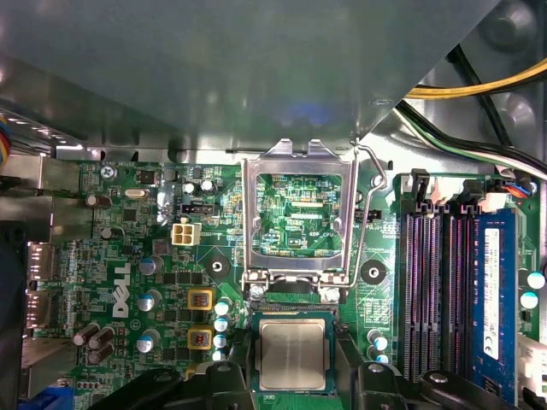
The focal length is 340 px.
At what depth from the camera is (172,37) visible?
67 millimetres

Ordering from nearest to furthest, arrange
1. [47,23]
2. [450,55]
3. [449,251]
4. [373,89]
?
[47,23] < [373,89] < [449,251] < [450,55]

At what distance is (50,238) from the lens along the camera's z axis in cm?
13.6

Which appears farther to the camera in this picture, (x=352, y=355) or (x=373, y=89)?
(x=352, y=355)

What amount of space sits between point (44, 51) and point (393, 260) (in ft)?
0.501

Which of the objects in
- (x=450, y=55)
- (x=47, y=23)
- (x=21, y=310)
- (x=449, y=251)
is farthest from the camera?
(x=450, y=55)

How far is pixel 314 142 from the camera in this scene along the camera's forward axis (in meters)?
0.136

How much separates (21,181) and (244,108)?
0.099m

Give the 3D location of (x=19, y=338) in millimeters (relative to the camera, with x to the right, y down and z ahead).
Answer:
(-86, 44, 113)

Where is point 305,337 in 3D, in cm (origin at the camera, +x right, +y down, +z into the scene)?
(1.4, 5.9, 15.4)

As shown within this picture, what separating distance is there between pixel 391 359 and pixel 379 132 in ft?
0.367

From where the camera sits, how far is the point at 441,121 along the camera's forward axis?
17.5 centimetres

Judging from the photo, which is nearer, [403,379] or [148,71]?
[148,71]

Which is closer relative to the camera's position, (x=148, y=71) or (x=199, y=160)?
(x=148, y=71)

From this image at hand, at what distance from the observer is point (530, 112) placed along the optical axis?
175 mm

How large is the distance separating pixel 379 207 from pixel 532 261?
7.9 cm

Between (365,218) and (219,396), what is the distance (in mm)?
102

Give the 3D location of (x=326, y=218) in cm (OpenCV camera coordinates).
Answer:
(2.5, 0.4, 16.4)

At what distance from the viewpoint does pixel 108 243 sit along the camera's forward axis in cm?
16.5

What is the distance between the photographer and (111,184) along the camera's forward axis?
0.547 ft

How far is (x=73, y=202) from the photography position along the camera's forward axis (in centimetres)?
15.0

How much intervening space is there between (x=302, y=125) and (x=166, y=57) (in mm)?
60

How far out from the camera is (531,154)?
17.4cm
